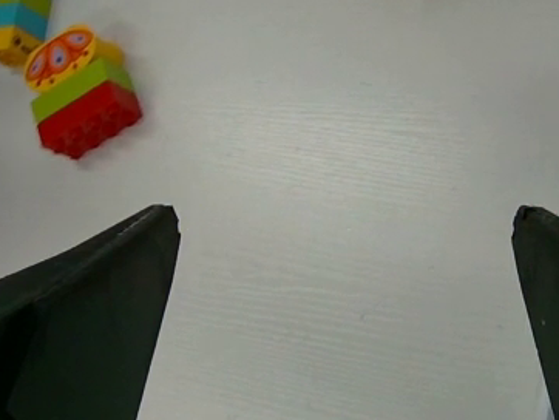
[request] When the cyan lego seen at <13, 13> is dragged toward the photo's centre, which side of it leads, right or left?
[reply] right
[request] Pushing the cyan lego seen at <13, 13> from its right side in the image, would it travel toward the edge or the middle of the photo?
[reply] the edge
